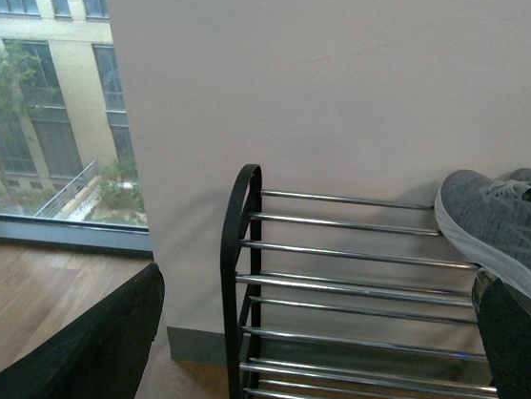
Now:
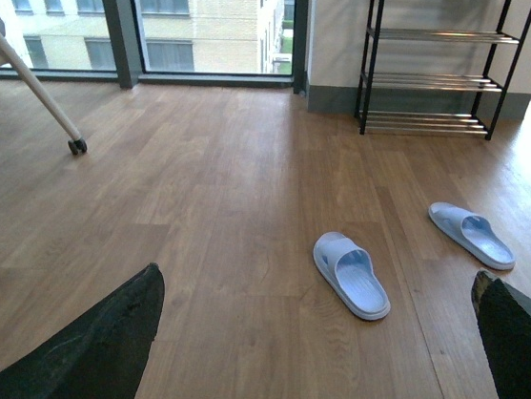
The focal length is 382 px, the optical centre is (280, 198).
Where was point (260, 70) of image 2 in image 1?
hidden
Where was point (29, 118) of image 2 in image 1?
hidden
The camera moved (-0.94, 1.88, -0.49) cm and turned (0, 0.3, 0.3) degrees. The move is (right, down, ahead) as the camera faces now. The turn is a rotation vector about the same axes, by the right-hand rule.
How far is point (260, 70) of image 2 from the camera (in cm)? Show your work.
Match in image 1: hidden, so can't triangulate
Estimated depth ≈ 194.6 cm
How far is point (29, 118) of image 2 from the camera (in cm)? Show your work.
Match in image 1: hidden, so can't triangulate
Estimated depth ≈ 154.6 cm
